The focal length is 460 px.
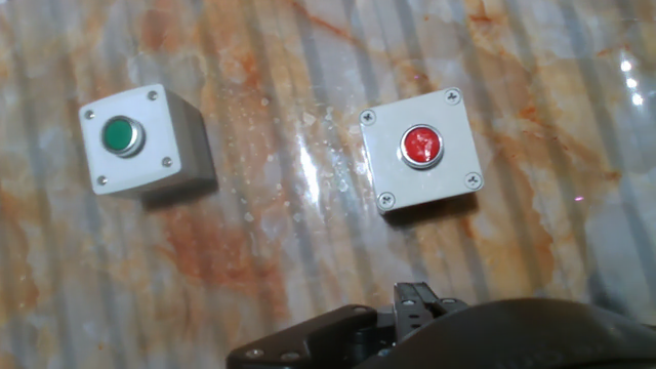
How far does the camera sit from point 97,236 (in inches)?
16.64

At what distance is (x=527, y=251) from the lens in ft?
1.28

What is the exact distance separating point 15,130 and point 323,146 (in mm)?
294

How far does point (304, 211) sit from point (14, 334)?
11.25 inches

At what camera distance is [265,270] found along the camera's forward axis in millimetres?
407

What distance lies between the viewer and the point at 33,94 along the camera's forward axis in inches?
17.47

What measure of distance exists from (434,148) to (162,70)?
0.27 m

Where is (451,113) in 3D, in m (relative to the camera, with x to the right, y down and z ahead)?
(0.081, -0.051, 0.322)

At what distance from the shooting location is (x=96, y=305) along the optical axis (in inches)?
16.37

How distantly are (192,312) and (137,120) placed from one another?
172mm

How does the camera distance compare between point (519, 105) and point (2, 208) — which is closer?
point (519, 105)

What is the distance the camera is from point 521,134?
0.40 m

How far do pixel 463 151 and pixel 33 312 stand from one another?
1.311 ft

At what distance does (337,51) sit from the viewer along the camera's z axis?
1.381 ft

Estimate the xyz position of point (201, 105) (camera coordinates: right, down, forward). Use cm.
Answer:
(-12.3, -7.5, 42.8)

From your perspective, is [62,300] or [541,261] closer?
[541,261]

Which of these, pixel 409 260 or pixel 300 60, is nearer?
pixel 409 260

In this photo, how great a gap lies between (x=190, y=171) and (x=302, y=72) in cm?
13.8

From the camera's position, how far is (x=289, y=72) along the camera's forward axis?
423 mm

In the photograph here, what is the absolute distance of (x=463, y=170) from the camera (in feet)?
1.04

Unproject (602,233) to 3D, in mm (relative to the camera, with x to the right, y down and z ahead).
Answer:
(222, 39, 387)
